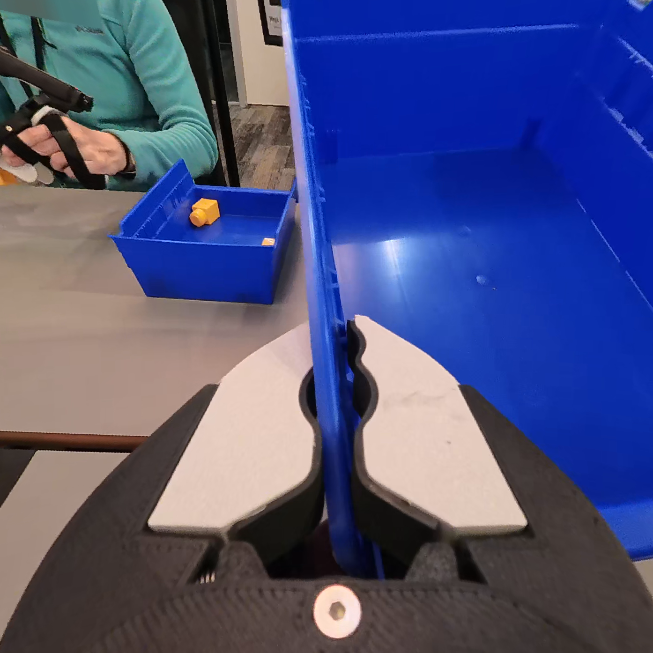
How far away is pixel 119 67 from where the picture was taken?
0.814 m

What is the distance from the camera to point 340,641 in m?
0.044

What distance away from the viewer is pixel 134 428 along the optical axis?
0.404 m

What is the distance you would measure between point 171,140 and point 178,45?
0.221 meters

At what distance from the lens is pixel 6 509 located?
0.340 m

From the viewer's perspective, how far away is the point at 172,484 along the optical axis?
0.069 metres

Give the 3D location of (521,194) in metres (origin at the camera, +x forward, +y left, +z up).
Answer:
(0.274, -0.142, 0.094)

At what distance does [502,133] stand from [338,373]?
0.920ft

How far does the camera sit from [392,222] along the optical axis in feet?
0.869

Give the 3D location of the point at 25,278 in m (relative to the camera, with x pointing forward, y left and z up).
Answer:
(0.600, 0.454, 0.070)

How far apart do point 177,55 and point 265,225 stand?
0.431 m

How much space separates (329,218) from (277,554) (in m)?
0.231

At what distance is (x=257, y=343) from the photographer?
1.652ft

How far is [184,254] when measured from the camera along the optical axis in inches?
19.77

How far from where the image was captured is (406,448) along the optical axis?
2.94 inches

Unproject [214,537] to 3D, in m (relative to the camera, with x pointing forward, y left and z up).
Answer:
(0.060, 0.018, -0.035)
